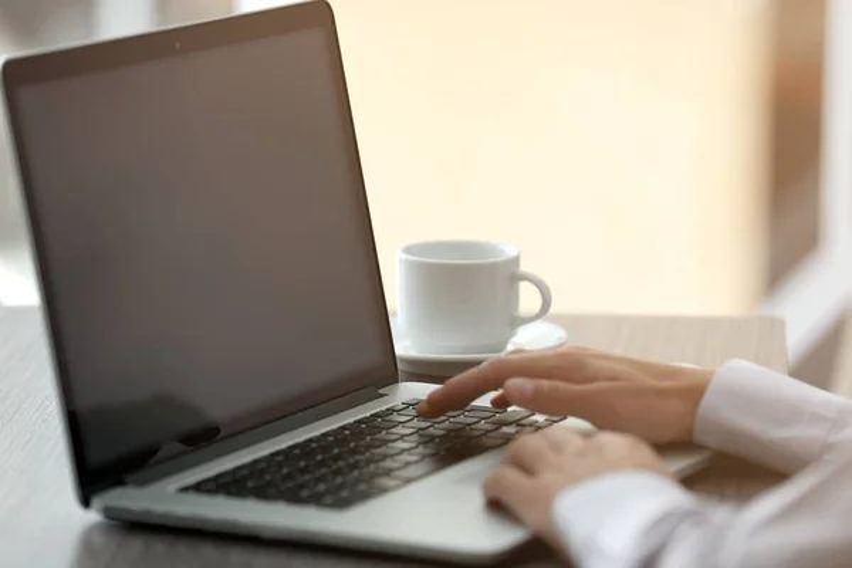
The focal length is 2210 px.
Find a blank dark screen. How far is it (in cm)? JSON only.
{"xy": [203, 242], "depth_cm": 132.9}
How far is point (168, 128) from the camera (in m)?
1.312
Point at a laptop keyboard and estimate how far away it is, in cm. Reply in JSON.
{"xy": [372, 456], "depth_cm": 127.2}
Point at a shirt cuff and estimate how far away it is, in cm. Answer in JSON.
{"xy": [616, 516], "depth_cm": 112.9}
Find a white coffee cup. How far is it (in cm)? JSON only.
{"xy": [463, 296], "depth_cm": 153.9}
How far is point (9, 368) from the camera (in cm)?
154.3
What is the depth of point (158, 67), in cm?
131.2
